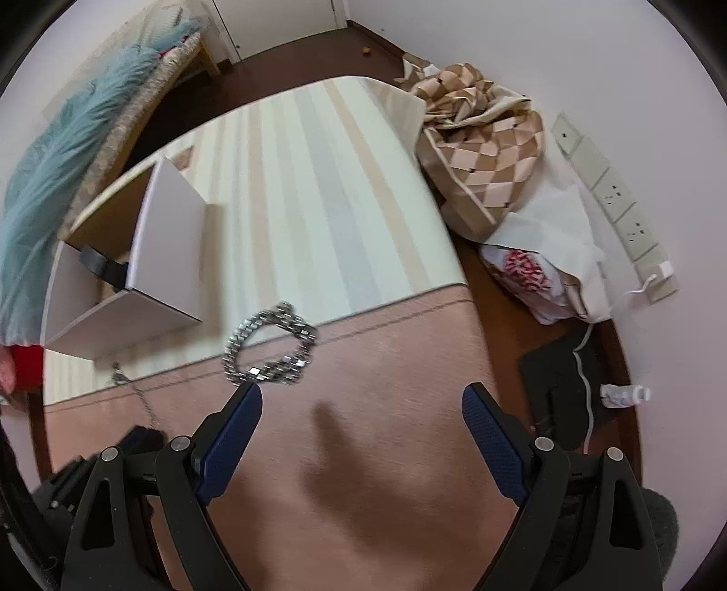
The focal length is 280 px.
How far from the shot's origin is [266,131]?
0.793 feet

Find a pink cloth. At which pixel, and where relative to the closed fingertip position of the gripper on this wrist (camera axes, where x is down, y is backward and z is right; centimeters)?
(386,431), offset (3.2, -1.6, 1.3)

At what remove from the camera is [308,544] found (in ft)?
0.42

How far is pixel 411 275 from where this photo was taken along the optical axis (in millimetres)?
172

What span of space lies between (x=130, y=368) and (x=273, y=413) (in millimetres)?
152

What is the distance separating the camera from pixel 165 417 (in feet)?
0.54

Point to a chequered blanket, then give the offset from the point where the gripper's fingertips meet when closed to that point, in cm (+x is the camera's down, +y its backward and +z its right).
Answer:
(477, 136), offset (-43.2, -38.5, 26.5)

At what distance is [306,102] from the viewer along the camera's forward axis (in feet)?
0.83

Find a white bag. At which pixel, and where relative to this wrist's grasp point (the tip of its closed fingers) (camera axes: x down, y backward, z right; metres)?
(545,272), offset (-0.101, -0.285, 0.322)

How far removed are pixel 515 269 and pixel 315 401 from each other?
0.45m

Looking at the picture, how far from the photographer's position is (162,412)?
0.541 ft

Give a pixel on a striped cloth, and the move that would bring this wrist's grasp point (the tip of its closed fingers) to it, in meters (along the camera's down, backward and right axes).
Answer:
(317, 181), offset (-0.138, -0.077, -0.036)

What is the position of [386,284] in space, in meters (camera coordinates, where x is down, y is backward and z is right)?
(-0.015, -0.172, 0.015)

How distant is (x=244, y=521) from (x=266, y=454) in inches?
2.29

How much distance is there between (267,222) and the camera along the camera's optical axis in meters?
0.20

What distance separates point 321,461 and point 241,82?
193.3 centimetres

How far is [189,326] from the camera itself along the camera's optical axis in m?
0.18

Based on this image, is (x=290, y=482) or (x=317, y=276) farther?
(x=317, y=276)

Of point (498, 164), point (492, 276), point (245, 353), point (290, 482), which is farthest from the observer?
point (492, 276)

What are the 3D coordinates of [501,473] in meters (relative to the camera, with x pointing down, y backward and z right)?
(0.052, -0.070, 0.045)

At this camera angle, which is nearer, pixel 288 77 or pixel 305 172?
pixel 305 172

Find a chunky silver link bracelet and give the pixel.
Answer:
(270,345)

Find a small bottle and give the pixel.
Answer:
[625,394]
